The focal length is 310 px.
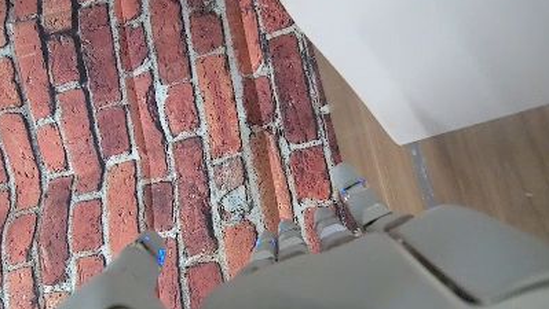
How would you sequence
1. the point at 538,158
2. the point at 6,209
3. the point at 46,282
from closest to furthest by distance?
the point at 538,158
the point at 46,282
the point at 6,209

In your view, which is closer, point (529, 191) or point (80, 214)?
point (529, 191)

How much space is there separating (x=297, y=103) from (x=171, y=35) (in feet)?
0.872

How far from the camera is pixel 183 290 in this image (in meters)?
0.478

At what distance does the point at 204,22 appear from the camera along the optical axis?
58.3 cm

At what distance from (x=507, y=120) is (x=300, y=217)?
37.2cm

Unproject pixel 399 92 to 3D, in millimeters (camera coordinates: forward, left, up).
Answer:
(219, -84, 38)

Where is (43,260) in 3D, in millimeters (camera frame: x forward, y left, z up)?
(504, 414, -174)

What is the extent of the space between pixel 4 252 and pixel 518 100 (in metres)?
0.731

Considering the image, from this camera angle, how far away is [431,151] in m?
0.228

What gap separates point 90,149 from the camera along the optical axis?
55.4 cm

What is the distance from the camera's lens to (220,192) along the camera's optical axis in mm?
509

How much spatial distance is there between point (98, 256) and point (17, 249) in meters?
0.161

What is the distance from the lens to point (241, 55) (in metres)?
0.570

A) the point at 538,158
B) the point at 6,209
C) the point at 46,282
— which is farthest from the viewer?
the point at 6,209

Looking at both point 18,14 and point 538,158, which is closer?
point 538,158

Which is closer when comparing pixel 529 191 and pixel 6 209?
pixel 529 191

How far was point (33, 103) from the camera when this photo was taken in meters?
0.562

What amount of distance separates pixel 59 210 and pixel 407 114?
59.1cm

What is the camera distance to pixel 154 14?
585 mm

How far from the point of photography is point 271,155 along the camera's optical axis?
1.734 ft

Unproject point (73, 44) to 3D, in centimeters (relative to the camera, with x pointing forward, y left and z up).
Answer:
(57.1, 38.4, 19.1)

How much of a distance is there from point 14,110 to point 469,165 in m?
0.726
